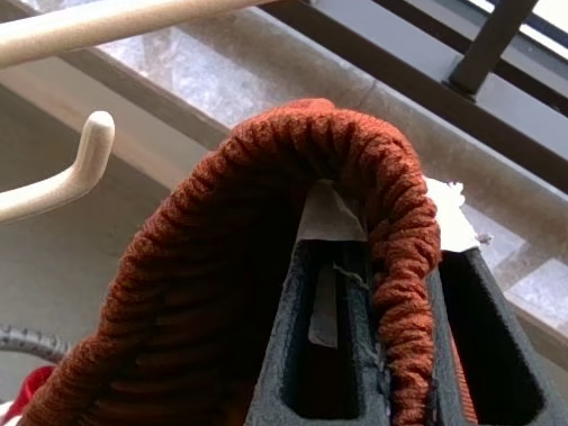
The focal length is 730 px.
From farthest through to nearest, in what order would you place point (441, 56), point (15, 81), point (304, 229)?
1. point (15, 81)
2. point (441, 56)
3. point (304, 229)

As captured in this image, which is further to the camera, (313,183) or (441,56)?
(441,56)

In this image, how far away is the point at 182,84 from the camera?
1.722 ft

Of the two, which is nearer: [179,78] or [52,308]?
[179,78]

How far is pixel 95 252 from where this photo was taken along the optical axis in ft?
2.477

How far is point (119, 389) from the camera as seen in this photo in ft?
0.413

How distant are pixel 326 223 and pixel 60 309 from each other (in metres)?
0.672

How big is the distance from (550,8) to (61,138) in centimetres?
49.7

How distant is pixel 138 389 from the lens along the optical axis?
0.126 metres

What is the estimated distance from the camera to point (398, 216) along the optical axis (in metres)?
0.102

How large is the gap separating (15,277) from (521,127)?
0.512m

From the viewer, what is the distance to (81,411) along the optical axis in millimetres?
130

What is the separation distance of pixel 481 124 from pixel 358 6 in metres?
0.115

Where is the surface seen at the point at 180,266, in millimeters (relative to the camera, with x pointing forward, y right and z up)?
(117, -16, -8)

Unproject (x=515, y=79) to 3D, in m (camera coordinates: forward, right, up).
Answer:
(0.500, 0.162, 0.093)

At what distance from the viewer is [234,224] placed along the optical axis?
11.5 cm

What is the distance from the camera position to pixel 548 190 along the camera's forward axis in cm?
52.3

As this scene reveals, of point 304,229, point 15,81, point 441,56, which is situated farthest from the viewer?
point 15,81

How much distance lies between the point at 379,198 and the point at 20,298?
690 millimetres

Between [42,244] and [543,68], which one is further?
[42,244]

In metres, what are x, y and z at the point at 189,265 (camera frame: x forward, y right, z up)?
(0.117, -0.015, -0.008)

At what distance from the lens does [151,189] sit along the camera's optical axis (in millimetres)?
743

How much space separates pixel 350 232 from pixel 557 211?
17.91 inches
